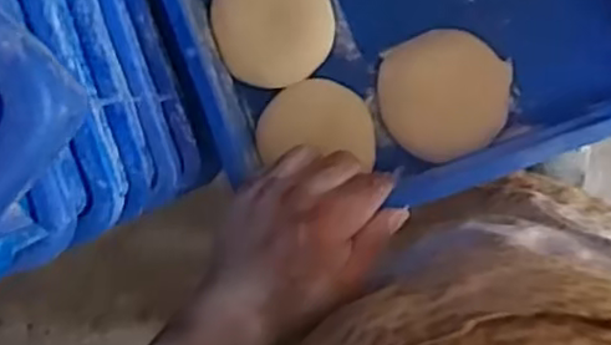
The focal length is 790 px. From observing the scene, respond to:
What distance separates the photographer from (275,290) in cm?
48.0

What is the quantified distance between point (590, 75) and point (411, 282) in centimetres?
20.6

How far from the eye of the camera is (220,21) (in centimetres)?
57.8

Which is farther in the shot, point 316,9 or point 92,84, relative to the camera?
point 316,9

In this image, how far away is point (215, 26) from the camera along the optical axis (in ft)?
1.899

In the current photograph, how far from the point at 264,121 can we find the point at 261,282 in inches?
5.54

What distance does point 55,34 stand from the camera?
0.381 meters

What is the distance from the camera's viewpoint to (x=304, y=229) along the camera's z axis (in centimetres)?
47.8

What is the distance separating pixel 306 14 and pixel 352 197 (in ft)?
0.505

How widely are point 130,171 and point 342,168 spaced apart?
13.9 cm

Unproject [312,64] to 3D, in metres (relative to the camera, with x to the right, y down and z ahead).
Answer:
(0.005, -0.079, 0.580)

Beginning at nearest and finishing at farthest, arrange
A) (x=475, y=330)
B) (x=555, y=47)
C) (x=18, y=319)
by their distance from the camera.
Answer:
(x=475, y=330) → (x=555, y=47) → (x=18, y=319)

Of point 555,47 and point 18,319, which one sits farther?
point 18,319

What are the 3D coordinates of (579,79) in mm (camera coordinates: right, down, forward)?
(192, -65, 557)

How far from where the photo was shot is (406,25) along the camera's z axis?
0.575m

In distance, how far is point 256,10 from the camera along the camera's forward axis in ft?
1.867

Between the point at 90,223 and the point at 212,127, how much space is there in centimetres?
16.4

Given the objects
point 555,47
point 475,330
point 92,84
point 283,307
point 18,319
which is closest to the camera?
point 475,330

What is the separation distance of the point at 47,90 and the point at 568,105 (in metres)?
0.439

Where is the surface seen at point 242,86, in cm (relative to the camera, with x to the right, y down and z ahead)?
(-4.7, -6.4, 59.1)

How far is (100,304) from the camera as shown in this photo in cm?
143.9

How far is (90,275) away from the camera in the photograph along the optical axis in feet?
4.671

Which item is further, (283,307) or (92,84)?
(283,307)
